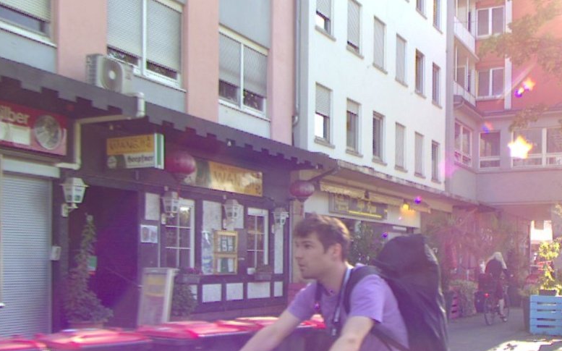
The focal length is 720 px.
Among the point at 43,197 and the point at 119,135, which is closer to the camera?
the point at 43,197

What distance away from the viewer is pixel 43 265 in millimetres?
11521

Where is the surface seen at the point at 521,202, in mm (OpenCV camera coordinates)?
(11374, 1192, 33214)

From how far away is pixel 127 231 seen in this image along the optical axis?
1337 centimetres

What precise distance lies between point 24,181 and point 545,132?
26.1m

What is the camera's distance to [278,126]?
58.1 feet

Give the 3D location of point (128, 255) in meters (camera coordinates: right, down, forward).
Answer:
(-2.76, 1.41, 13.31)

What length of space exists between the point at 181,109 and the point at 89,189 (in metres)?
2.39

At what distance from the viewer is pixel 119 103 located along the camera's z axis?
11158 mm

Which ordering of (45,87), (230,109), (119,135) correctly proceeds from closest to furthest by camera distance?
(45,87), (119,135), (230,109)

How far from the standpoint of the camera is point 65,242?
13.1 meters

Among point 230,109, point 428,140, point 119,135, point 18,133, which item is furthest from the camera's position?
point 428,140

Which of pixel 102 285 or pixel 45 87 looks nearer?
pixel 45 87

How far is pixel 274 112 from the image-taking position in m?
17.6

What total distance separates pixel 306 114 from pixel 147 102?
5.84 m

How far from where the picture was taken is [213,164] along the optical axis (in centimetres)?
1530

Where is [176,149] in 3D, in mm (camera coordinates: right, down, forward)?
(-1824, -419, 13147)

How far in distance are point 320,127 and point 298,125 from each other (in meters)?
2.36

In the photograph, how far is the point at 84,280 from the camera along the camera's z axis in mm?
11274

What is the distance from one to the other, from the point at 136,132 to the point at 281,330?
9.51 m

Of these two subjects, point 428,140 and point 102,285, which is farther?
point 428,140

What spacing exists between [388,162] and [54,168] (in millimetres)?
14096

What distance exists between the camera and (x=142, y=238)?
1328cm
